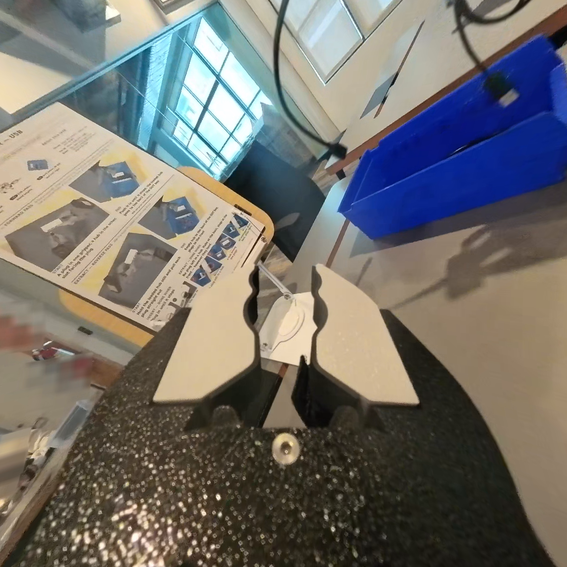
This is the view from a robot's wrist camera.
i need the depth for the surface at (13, 273)
[centimetres] Round it. Don't use digits. Two hundred sixty-eight centimetres
How far away does the surface at (497, 68) sit from the point where this was shot, in centimetres? Round it. Don't use digits. Thirty-six centimetres
Which is the more distant of the surface at (278, 171) and the surface at (402, 160)? The surface at (278, 171)
closer one? the surface at (55, 440) / the surface at (529, 158) The surface at (529, 158)
I want to know how far the surface at (148, 261) is from the camera. [centimetres] Round it. Don't use digits. Forty centimetres
Measure the surface at (529, 158) to the surface at (402, 160), straight line. [centimetres] Round it. Don't use digits. Twenty-seven centimetres
